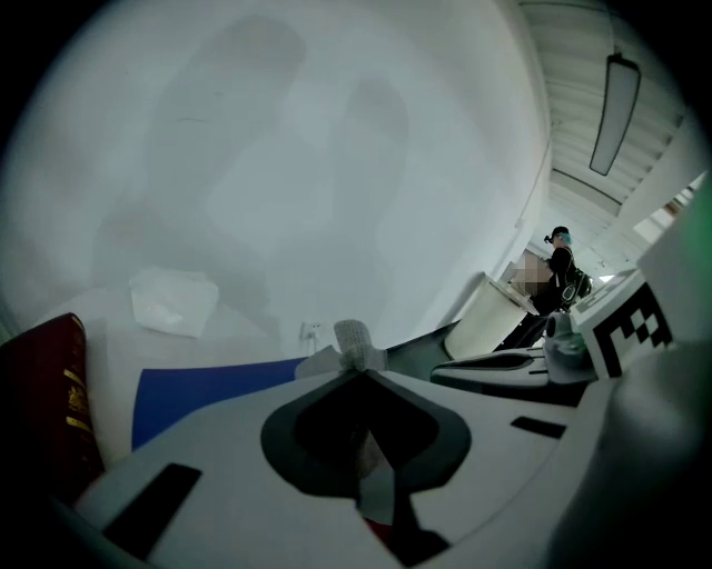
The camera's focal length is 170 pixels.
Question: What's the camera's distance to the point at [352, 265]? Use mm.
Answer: 478

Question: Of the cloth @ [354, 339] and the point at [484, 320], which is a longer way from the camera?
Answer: point at [484, 320]

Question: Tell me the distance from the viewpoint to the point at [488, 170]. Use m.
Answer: 0.537

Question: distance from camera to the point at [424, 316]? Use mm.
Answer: 1016

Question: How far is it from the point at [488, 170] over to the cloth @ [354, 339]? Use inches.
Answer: 35.3

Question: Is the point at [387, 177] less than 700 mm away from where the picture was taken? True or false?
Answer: True.

